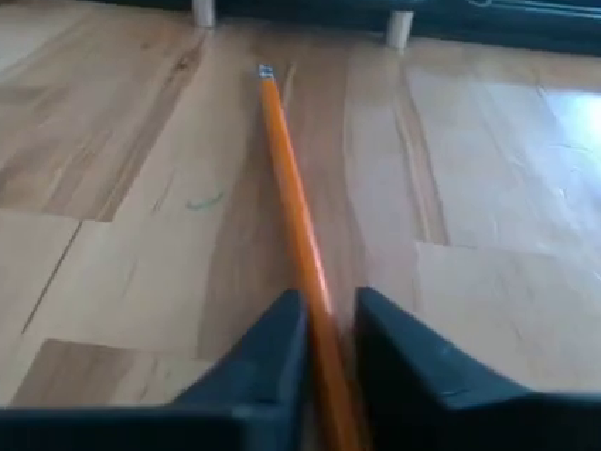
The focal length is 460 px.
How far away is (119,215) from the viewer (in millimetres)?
131

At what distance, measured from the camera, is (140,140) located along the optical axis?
15.7cm

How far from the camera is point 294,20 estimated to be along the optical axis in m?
0.24

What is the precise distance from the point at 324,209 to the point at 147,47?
13.0cm

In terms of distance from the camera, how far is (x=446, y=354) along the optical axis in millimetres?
72

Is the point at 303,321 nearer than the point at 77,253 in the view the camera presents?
Yes

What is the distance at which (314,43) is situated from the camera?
22.6 cm

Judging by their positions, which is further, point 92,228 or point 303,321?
point 92,228

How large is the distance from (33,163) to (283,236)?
0.09 metres

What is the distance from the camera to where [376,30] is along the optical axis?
243 mm

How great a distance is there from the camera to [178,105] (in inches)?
6.90

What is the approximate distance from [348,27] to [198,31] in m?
0.08

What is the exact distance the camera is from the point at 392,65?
8.53 inches

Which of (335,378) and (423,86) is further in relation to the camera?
(423,86)

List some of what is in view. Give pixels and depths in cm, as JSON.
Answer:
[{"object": "pencil", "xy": [283, 157], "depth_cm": 14.0}]

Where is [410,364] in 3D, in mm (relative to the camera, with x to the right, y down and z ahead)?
(16, 21, 68)

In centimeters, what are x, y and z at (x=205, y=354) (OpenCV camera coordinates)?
(-2.1, 2.9, 10.1)

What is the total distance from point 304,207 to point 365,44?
139mm
